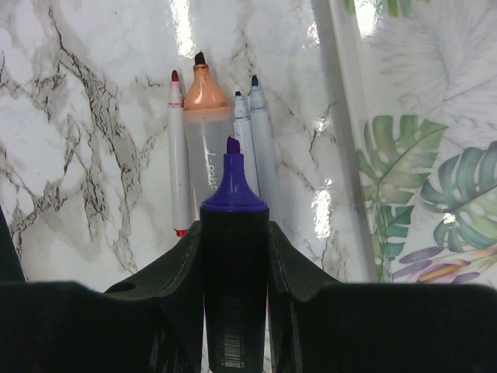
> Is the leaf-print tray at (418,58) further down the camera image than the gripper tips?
No.
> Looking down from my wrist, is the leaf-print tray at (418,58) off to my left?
no
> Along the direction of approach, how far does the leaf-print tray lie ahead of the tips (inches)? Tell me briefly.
Approx. 2.0 inches.
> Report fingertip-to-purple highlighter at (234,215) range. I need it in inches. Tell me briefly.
1.4 inches in a straight line.
